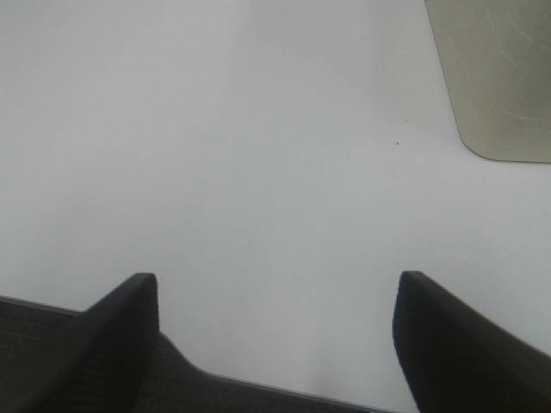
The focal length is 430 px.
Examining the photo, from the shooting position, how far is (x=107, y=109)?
1.346 feet

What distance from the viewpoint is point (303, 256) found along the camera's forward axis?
0.338 metres

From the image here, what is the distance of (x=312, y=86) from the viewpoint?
43.7 cm

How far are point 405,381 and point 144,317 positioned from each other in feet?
0.796

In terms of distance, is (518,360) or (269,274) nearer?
(518,360)

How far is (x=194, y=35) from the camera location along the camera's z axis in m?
0.471

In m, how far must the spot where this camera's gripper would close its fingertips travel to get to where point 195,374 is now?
0.194

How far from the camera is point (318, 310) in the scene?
1.039 ft

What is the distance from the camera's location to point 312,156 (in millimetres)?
391

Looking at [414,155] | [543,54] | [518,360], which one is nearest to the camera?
[518,360]

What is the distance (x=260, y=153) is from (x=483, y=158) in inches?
8.01

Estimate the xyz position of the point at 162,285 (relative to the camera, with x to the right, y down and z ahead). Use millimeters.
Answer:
(-85, 70, 323)

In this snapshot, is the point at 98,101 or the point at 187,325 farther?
the point at 98,101

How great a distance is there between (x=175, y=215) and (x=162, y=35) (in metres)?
0.225

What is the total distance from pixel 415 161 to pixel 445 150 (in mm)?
33

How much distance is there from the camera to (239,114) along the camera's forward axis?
0.414m

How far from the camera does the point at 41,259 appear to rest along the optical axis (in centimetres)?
33.0

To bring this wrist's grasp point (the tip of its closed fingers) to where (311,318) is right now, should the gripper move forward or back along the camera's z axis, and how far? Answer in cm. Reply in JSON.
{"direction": "forward", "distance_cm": 19.3}

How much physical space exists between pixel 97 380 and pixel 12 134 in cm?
38.1

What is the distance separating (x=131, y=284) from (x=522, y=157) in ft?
1.254

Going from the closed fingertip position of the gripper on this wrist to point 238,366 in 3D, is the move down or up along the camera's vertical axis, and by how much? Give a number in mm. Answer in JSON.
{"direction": "down", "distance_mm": 88}

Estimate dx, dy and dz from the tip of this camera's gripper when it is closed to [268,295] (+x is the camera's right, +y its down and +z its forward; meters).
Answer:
(-0.006, 0.046, 0.201)

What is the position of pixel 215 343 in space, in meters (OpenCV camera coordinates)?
(-0.042, 0.106, 0.302)

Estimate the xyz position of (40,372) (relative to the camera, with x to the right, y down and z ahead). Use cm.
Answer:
(-3.8, 3.0, 7.1)

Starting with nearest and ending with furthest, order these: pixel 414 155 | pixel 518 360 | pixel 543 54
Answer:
pixel 518 360 < pixel 543 54 < pixel 414 155

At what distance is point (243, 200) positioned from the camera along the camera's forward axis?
364 mm

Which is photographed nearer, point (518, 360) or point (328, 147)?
point (518, 360)
